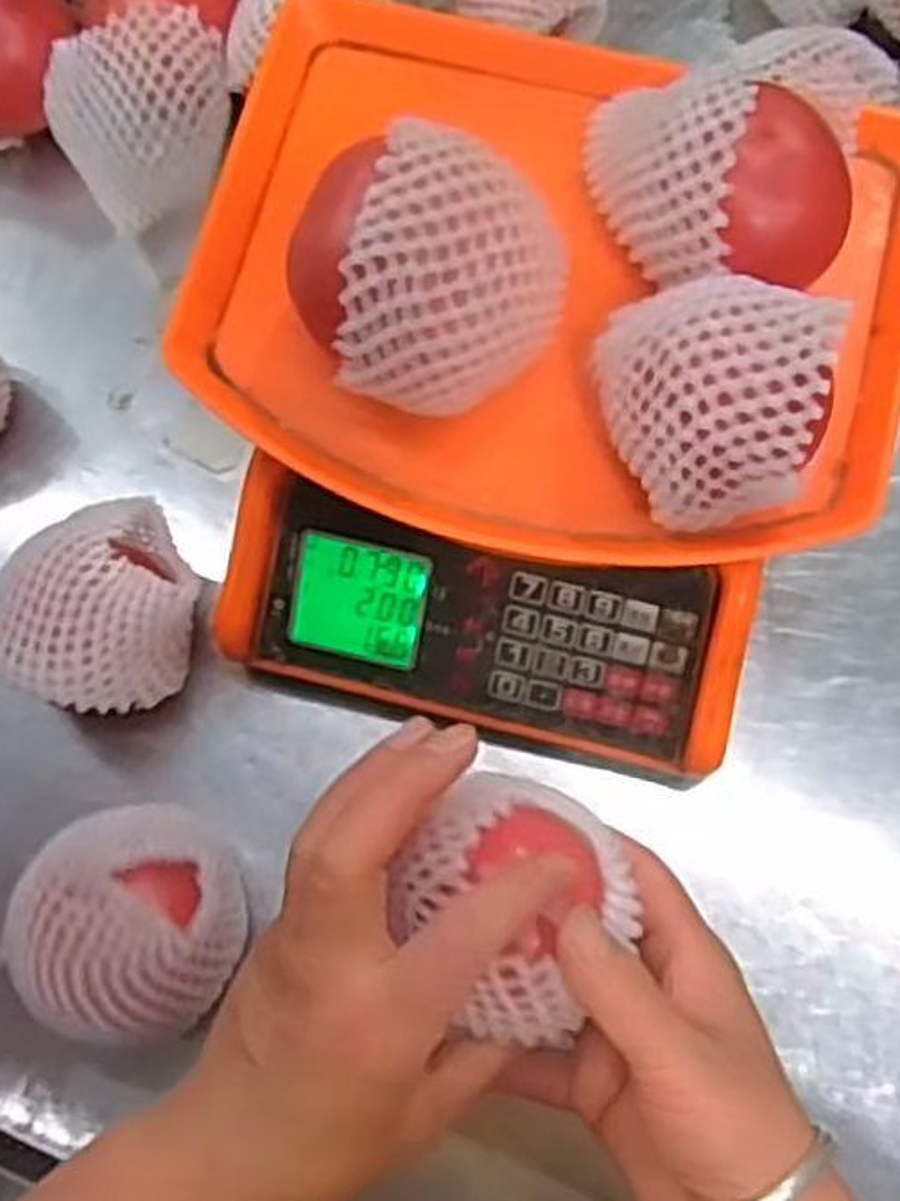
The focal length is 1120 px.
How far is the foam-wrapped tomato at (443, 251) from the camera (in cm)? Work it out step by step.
Opposite edges: (425, 122), (427, 418)
True size ≈ 10.9 cm
Size in pixels = √((427 - 425)² + (418 - 122)²) = 296 px
Depth = focal length · true size / size in pixels = 1120 · 10.9 / 296 = 41.2 cm
